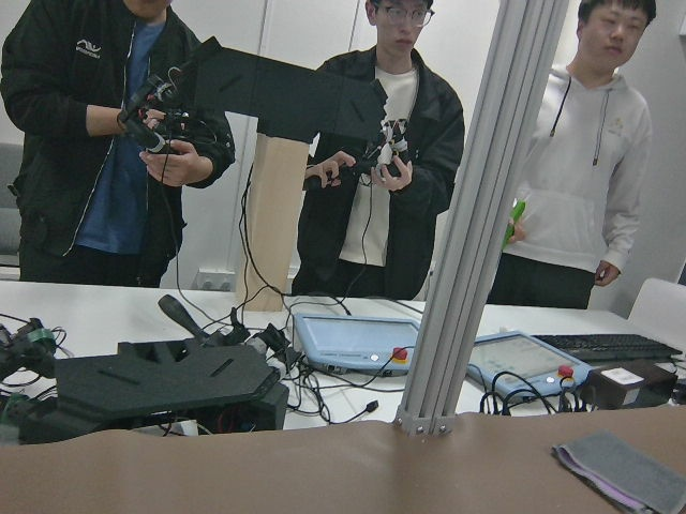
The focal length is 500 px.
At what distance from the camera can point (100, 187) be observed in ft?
4.077

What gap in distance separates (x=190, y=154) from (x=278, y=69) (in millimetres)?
324

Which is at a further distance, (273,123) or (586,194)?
(586,194)

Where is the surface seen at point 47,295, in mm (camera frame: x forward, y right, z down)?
(1020, -606, 72)

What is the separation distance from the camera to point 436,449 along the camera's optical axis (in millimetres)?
579

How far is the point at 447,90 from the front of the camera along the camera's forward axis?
55.62 inches

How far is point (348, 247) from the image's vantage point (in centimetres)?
144.4

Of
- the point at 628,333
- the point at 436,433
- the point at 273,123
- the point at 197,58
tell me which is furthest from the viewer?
the point at 628,333

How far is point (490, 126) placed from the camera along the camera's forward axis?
1.681 feet

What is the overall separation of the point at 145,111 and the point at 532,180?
1.176 m

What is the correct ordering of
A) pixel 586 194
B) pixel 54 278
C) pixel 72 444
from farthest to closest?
pixel 586 194 → pixel 54 278 → pixel 72 444

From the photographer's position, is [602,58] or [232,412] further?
[602,58]

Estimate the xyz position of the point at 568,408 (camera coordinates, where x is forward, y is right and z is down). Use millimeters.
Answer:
(832, 376, 248)

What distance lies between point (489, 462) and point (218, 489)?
1.012 feet

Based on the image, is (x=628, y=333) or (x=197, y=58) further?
(x=628, y=333)

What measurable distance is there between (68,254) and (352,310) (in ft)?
2.423

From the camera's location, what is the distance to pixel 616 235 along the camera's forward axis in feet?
5.505

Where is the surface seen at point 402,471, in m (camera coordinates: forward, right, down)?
(0.529, 0.063, 0.225)

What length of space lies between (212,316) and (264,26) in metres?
1.595

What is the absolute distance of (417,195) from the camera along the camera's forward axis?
4.310 ft

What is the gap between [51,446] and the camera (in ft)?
1.528

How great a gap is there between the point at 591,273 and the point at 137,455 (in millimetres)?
1580

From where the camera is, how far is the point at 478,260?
1.821ft
